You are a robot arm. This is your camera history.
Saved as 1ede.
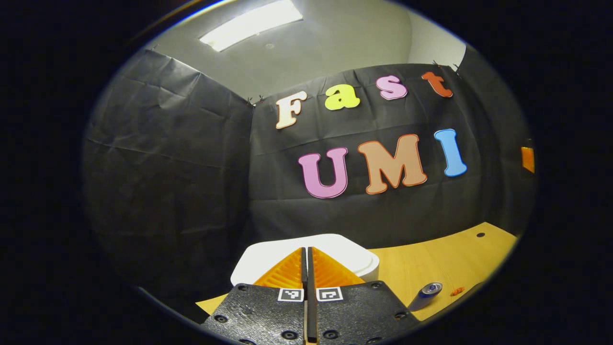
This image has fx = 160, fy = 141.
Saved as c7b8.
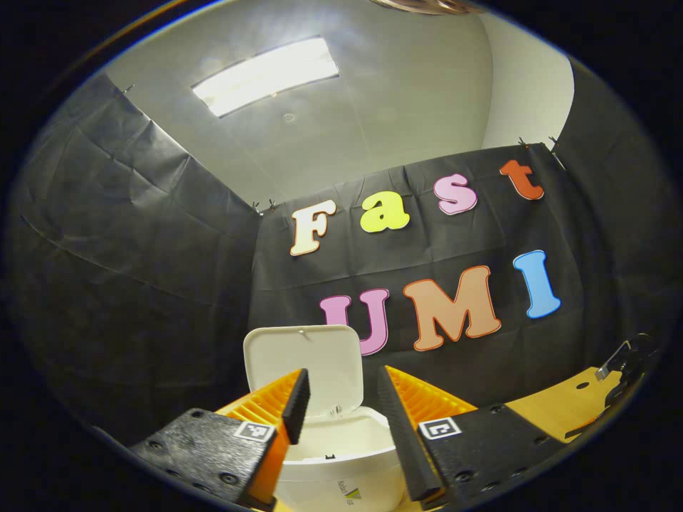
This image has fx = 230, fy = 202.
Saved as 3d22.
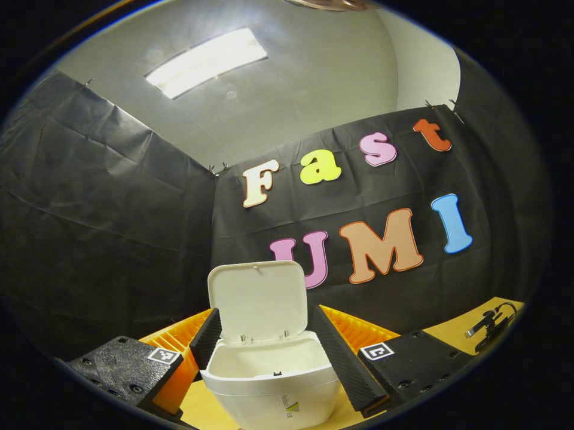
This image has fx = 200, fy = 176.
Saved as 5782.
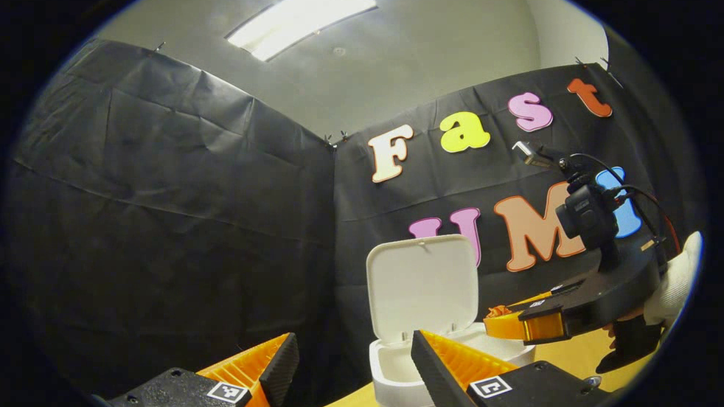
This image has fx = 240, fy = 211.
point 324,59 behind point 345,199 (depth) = 22.7 in
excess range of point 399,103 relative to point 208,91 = 57.4 in
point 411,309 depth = 13.7 in
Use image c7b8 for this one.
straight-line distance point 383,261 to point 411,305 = 8.9 in
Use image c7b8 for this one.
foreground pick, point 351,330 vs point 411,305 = point 351,330
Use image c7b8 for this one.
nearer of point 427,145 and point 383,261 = point 383,261
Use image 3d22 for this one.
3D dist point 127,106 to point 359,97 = 113.6 in
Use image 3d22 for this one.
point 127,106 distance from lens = 50.4 in
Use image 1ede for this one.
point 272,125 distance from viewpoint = 40.3 in
